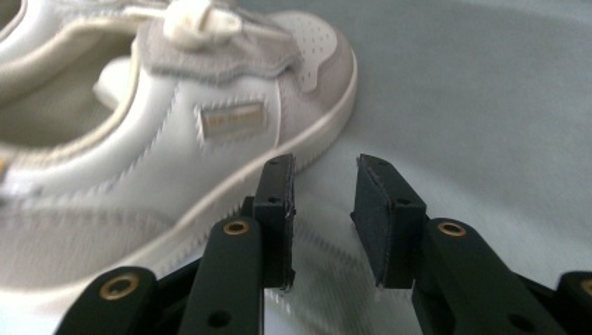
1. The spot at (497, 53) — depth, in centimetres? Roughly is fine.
16 cm.
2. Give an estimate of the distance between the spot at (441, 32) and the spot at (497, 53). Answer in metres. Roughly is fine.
0.03 m.
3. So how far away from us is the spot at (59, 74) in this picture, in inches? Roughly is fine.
6 in.
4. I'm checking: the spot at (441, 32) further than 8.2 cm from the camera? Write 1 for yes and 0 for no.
1
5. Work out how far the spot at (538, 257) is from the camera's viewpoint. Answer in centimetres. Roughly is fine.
10 cm.
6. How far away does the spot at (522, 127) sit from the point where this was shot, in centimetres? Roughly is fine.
13 cm.
